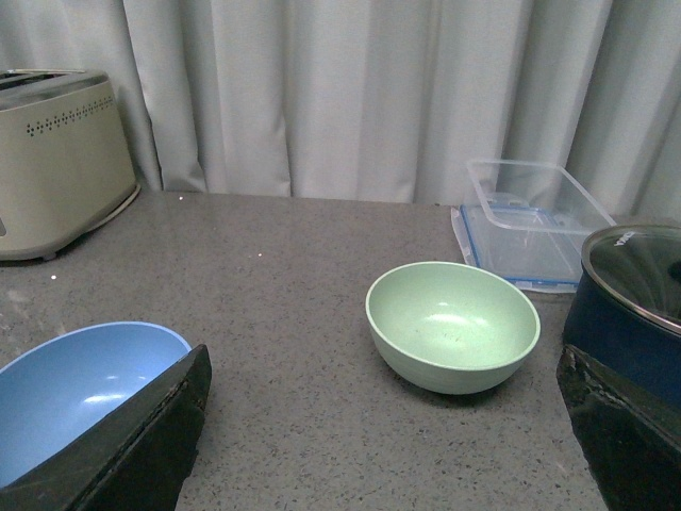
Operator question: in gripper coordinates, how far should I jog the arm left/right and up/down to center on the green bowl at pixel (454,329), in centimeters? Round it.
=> Shift 10 cm right and 18 cm down.
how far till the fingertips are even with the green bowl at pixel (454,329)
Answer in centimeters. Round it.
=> 23 cm.
